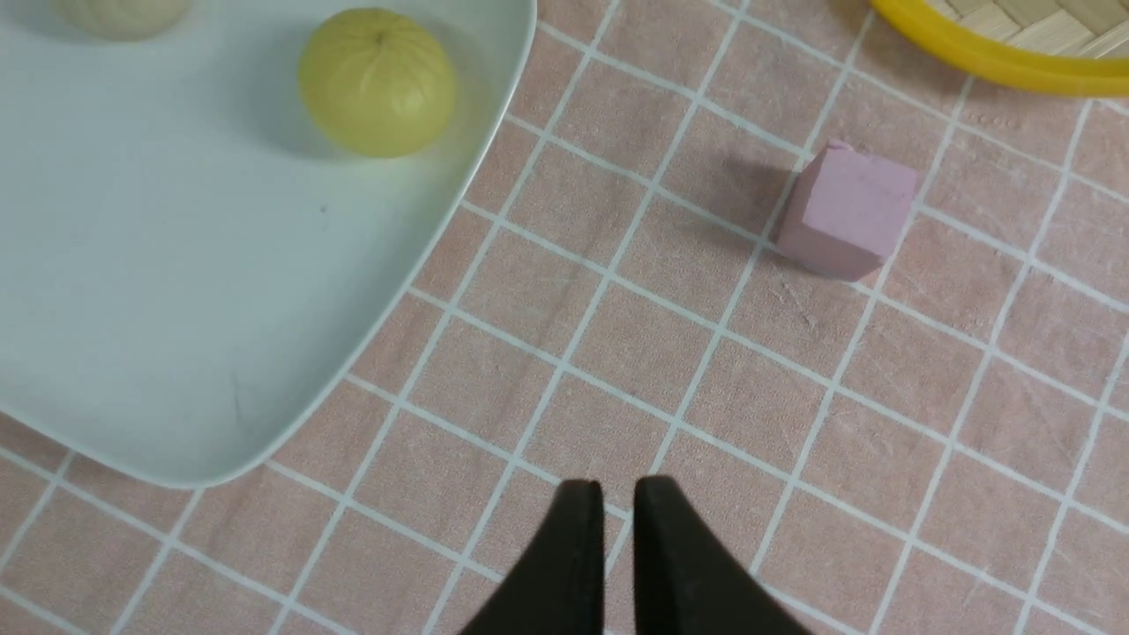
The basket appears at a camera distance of 13 inches.
